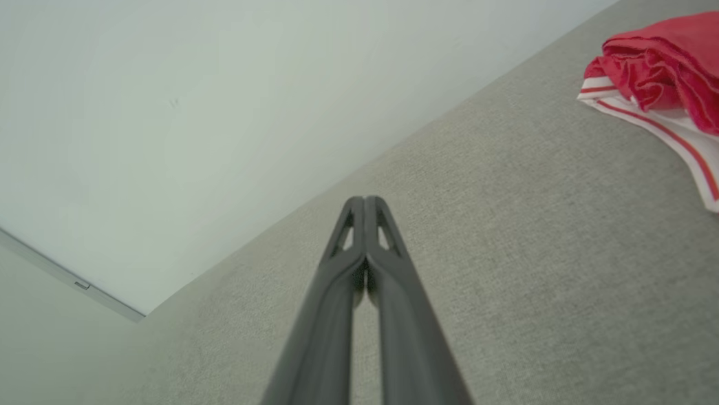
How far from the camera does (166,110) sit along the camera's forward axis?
2.154 ft

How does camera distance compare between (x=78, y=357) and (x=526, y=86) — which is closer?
(x=526, y=86)

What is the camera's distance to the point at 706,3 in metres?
0.264

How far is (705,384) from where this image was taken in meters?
0.127

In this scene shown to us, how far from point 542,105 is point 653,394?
0.802 ft

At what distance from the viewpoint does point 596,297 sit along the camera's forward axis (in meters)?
0.171

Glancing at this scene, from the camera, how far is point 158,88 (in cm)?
63.2

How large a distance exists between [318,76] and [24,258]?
938 millimetres

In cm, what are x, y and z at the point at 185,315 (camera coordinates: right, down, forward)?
(-27.0, 17.4, 52.5)

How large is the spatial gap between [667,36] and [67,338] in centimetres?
125.1

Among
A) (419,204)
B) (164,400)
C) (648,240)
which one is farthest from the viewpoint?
(164,400)

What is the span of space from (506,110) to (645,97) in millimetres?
154

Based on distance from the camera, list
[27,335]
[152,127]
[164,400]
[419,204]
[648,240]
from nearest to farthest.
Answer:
[648,240] < [419,204] < [164,400] < [152,127] < [27,335]

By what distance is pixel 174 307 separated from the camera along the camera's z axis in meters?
0.608

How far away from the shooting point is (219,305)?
46.2cm

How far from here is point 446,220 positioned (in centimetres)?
27.6

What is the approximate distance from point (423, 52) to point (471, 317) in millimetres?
496

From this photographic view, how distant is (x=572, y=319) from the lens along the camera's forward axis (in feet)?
0.565

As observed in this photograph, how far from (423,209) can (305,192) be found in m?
0.473

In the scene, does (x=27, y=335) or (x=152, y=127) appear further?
(x=27, y=335)

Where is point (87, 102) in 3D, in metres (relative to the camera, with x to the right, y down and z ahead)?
(-0.550, -0.201, 0.655)

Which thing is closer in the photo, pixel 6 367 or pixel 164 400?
pixel 164 400

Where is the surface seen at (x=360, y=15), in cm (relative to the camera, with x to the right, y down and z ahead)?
(0.1, -31.3, 54.4)
